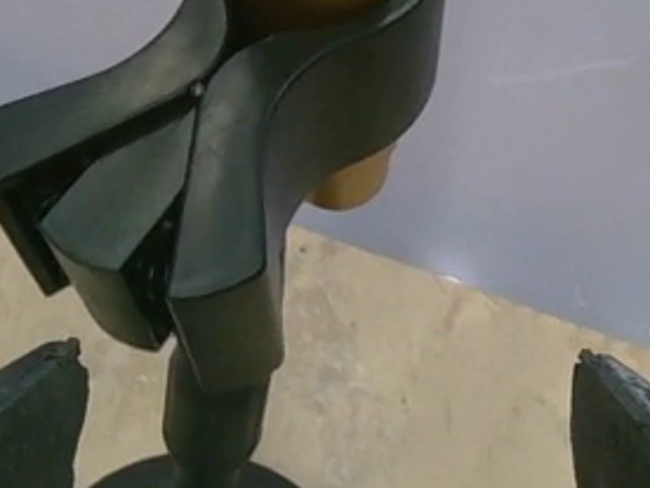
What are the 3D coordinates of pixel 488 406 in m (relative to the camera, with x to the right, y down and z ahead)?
(0.068, 0.067, 0.416)

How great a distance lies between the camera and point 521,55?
1.358 feet

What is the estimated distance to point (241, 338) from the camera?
0.162m

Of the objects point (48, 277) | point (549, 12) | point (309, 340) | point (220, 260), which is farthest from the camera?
point (309, 340)

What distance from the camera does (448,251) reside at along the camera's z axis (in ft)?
1.560

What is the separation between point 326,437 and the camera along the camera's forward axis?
1.298ft

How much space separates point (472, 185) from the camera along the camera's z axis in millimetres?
461

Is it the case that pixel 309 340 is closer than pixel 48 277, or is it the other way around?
pixel 48 277

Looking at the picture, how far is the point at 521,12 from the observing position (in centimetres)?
40.1

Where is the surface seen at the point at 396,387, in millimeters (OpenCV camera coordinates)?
(30, 58, 416)

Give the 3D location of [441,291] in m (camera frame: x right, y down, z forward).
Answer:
(0.053, 0.021, 0.455)

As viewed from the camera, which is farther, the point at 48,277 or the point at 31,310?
the point at 31,310

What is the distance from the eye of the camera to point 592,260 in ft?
1.525

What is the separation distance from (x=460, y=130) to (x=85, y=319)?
0.178 meters

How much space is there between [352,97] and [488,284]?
31.2cm

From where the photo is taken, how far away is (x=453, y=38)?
41.8 centimetres

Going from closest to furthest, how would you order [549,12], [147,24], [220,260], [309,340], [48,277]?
1. [220,260]
2. [48,277]
3. [549,12]
4. [309,340]
5. [147,24]

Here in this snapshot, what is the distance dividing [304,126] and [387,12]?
2.4 centimetres

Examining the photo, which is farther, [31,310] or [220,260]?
[31,310]

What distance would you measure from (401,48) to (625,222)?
0.982 feet

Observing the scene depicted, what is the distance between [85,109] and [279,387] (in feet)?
0.846

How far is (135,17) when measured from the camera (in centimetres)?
46.3

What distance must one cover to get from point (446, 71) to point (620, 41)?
0.245 feet
